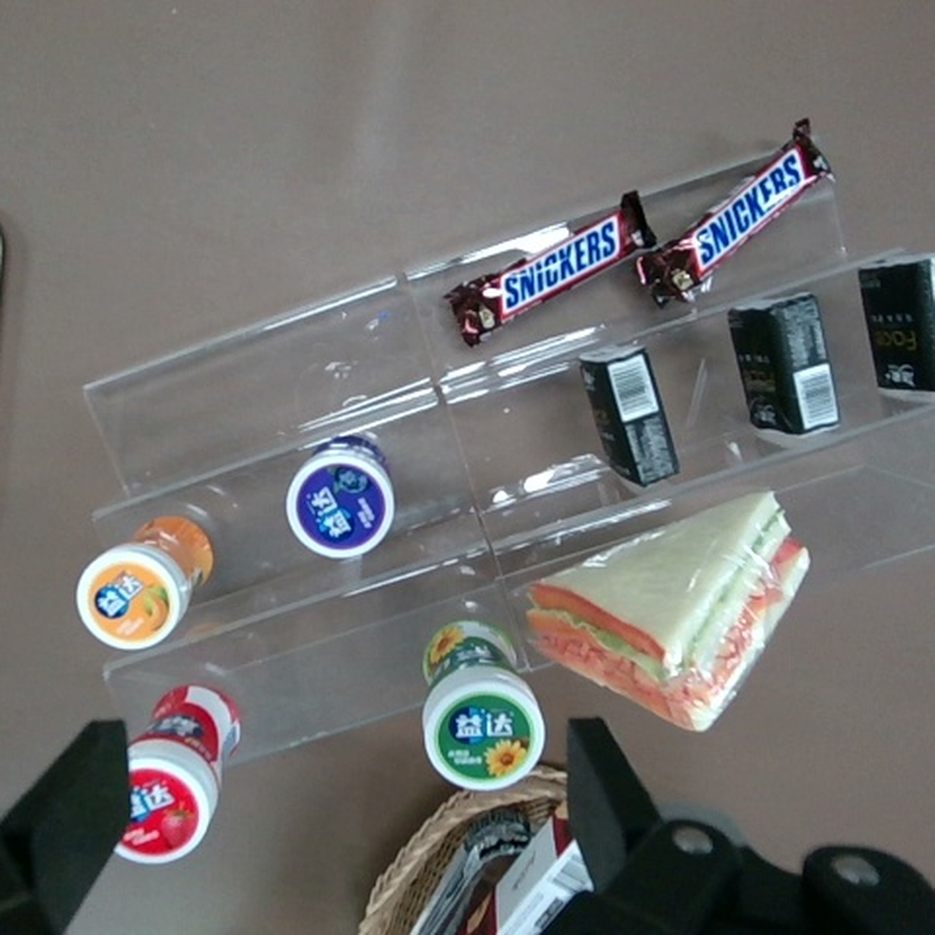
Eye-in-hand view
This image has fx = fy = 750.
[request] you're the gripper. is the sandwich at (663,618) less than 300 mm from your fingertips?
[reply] yes
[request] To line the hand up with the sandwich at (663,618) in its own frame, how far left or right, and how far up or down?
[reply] 121 mm to the right, 33 mm down
